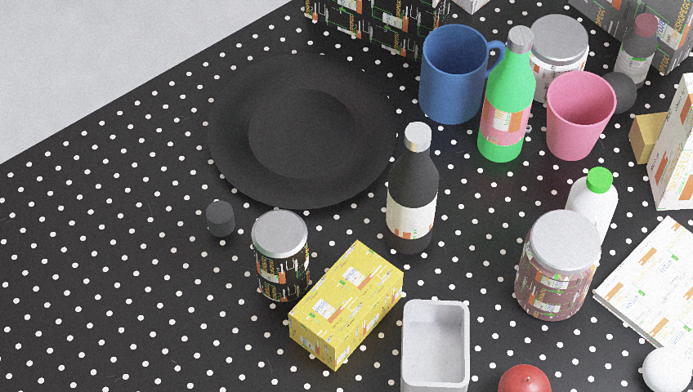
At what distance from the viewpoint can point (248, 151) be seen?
164.3cm

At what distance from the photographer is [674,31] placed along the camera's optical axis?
1.65 metres

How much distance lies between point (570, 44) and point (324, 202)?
38.4 centimetres

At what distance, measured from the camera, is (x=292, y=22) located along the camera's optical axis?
1765mm

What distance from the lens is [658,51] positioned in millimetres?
1698

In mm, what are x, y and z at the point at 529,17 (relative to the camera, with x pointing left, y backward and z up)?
(-262, -1772, 256)

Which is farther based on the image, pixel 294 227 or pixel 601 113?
pixel 601 113

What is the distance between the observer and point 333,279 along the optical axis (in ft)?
4.84

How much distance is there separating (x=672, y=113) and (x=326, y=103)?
0.46 m

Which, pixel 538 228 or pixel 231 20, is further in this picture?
pixel 231 20

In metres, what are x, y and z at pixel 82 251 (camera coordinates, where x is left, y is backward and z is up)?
(0.336, -1.570, -0.070)

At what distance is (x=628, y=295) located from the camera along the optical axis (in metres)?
1.52

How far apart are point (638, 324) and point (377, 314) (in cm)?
31.8

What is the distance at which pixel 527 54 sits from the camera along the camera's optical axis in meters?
1.47

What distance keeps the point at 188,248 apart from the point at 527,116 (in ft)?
1.52

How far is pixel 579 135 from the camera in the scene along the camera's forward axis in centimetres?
157.5

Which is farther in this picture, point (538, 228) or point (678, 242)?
point (678, 242)
